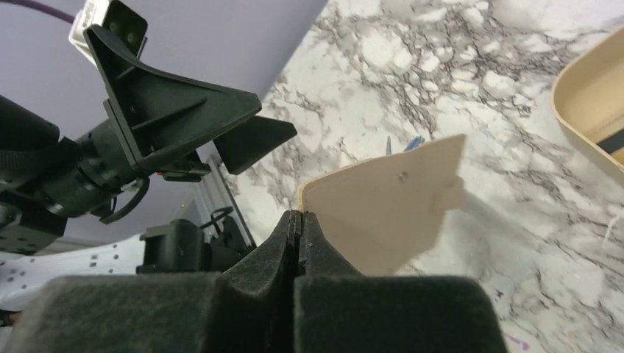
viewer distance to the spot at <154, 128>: 0.203 m
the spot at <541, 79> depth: 0.296 m
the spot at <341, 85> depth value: 0.487 m
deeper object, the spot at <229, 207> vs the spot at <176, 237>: the spot at <229, 207>
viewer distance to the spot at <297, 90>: 0.564 m
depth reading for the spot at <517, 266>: 0.265 m
